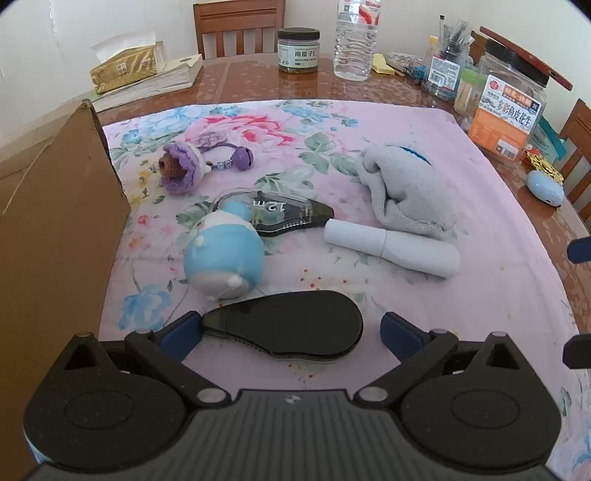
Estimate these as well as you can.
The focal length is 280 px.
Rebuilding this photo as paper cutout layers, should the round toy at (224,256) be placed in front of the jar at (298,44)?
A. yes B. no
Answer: A
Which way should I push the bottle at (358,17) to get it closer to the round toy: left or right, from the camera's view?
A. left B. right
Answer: A
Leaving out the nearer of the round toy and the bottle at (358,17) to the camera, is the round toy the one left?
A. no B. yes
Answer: A
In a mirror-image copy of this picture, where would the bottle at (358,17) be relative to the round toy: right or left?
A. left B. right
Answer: A
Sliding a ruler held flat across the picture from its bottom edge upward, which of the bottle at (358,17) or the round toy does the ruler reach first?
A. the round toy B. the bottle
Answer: A
